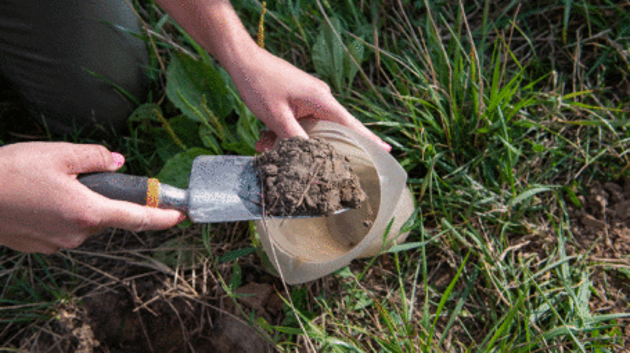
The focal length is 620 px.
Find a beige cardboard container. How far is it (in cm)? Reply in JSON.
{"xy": [345, 227], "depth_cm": 70.4}
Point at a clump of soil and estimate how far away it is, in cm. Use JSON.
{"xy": [308, 179], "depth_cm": 58.6}
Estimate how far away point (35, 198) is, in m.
0.566
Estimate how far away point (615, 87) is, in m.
0.782
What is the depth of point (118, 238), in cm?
79.3
